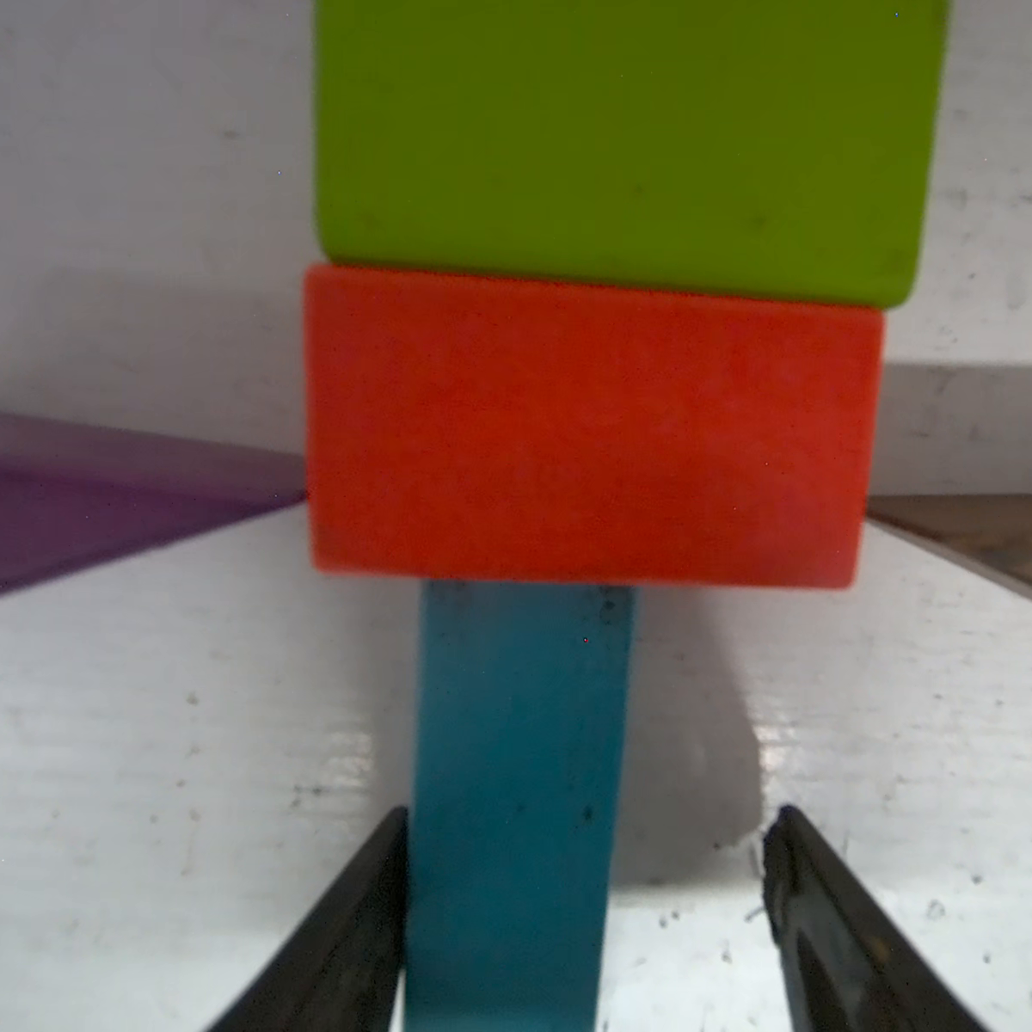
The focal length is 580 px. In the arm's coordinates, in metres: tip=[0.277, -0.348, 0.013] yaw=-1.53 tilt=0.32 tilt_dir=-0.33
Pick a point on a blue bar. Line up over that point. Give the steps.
Blue bar: pixel (516, 758)
Where the gripper would land: (592, 832)
Gap right in the picture ≈ -0.012 m
Gap up in the picture ≈ 0.020 m
Picture right, in the arm's axes = (cos(yaw), sin(yaw)) = (cos(-1.53), sin(-1.53)) = (0.041, -0.999)
Picture up, in the arm's axes = (-sin(yaw), cos(yaw)) = (0.999, 0.041)
Move = gap right · picture right + gap up · picture up = -0.012 · (0.041, -0.999) + 0.020 · (0.999, 0.041) = (0.019, 0.013) m
Target = tip + move = (0.277, -0.348) + (0.019, 0.013) = (0.296, -0.335) m
Distance to move = √(0.019² + 0.013²) = 0.023 m
Lined up before moving (within 0.02 m)? 0.023 ≥ 0.02, so no
